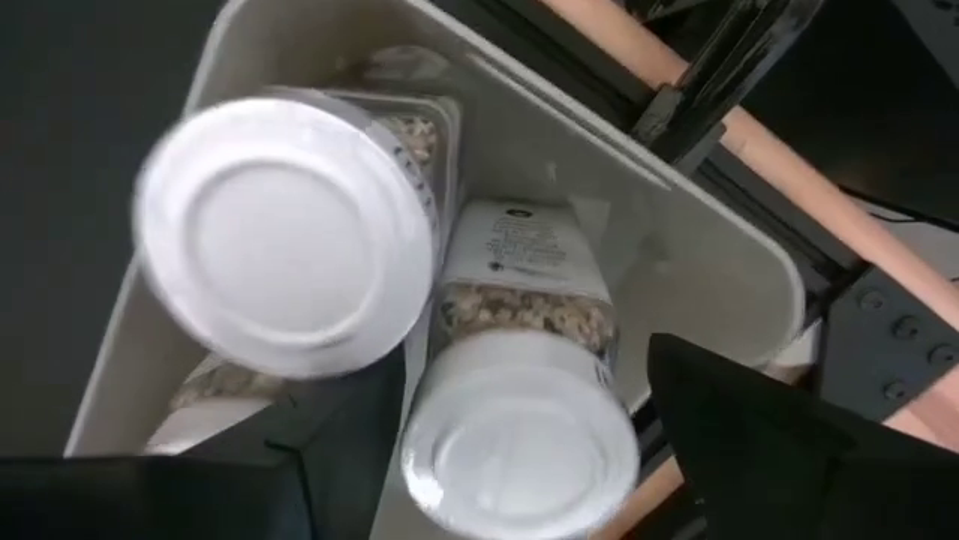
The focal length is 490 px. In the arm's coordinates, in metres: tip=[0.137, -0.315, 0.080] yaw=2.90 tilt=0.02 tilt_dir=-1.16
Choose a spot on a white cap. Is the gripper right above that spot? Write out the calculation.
White cap: at (285, 234)
Going straight down, the gripper lands at: (528, 354)
Gap right in the picture: about -0.041 m
Gap up in the picture: about 0.034 m
Picture right, in the arm's axes = (cos(yaw), sin(yaw)) = (cos(2.90), sin(2.90)) = (-0.971, 0.239)
Picture up, in the arm's axes = (-sin(yaw), cos(yaw)) = (-0.239, -0.971)
Move = gap right * picture right + gap up * picture up = -0.041 * (-0.971, 0.239) + 0.034 * (-0.239, -0.971) = (0.032, -0.043) m
Goal = tip + move = (0.137, -0.315) + (0.032, -0.043) = (0.169, -0.358) m
Length of the move = sqrt(0.032^2 + (-0.043)^2) = 0.054 m
Lined up (within 0.02 m)? 0.054 >= 0.02, so no
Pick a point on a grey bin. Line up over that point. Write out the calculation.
Grey bin: at (591, 164)
Going straight down, the gripper lands at: (528, 354)
Gap right in the picture: about 0.026 m
Gap up in the picture: about 0.034 m
Picture right, in the arm's axes = (cos(yaw), sin(yaw)) = (cos(2.90), sin(2.90)) = (-0.971, 0.239)
Picture up, in the arm's axes = (-sin(yaw), cos(yaw)) = (-0.239, -0.971)
Move = gap right * picture right + gap up * picture up = 0.026 * (-0.971, 0.239) + 0.034 * (-0.239, -0.971) = (-0.033, -0.027) m
Goal = tip + move = (0.137, -0.315) + (-0.033, -0.027) = (0.104, -0.342) m
Length of the move = sqrt((-0.033)^2 + (-0.027)^2) = 0.043 m
Lined up already (within 0.02 m)? 0.043 >= 0.02, so no
